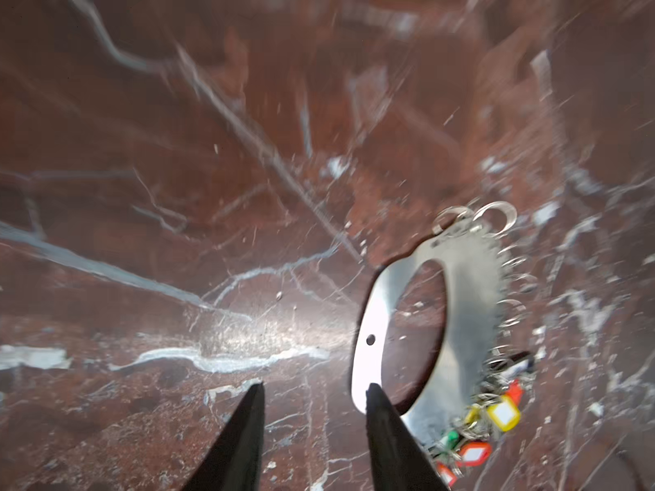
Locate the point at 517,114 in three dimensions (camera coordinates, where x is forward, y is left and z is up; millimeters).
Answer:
(191, -127, 82)

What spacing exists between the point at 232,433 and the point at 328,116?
0.460 feet

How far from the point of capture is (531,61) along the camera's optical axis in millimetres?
185

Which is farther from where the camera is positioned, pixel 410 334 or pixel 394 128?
pixel 410 334

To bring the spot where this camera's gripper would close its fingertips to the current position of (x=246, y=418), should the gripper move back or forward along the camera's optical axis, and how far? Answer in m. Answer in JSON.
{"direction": "back", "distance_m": 0.018}

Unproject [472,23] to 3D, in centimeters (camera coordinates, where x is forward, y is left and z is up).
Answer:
(16.6, -8.5, 12.2)

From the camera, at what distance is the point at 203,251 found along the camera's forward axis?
0.480 feet

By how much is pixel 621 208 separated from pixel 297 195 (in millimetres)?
284

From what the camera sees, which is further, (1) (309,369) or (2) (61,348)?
(1) (309,369)

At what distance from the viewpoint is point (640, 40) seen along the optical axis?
0.210 metres

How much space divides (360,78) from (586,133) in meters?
0.186

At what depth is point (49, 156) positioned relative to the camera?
4.59 inches

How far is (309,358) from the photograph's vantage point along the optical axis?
183 millimetres

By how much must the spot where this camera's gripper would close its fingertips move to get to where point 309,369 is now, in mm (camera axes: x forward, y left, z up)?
(91, 7, -27)

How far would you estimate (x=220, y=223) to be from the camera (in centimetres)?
14.6

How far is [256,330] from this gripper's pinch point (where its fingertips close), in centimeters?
8.2

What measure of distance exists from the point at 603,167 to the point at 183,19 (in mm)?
306

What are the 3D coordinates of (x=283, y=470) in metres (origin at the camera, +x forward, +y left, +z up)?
(0.198, 0.032, -0.151)

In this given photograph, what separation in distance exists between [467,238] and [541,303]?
0.347 ft

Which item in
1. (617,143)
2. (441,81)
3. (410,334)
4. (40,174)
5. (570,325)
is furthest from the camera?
(570,325)

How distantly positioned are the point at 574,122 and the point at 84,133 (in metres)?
0.304

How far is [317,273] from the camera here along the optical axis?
0.561 ft

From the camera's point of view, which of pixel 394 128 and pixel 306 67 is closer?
pixel 306 67

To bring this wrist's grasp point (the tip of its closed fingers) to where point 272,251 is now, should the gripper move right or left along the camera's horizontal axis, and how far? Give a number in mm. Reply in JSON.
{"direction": "left", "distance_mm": 27}

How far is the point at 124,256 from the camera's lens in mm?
135

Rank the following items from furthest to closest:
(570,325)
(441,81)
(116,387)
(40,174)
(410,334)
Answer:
(570,325) > (410,334) > (441,81) > (116,387) > (40,174)

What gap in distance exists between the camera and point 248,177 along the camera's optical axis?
0.145 meters
